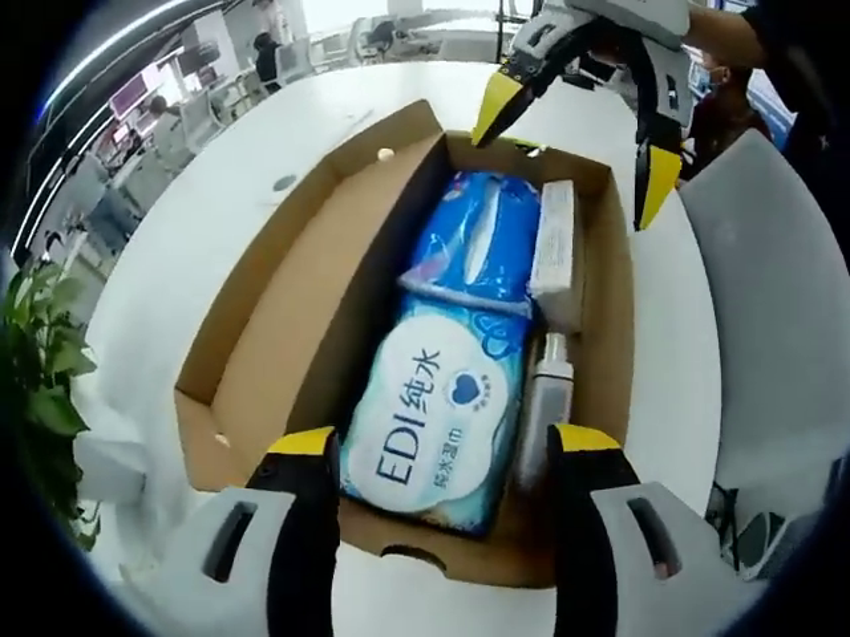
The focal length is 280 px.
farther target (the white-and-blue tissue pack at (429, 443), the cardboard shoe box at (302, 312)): The cardboard shoe box
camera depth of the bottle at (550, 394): 0.166 m
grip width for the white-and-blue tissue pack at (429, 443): 0.078 m
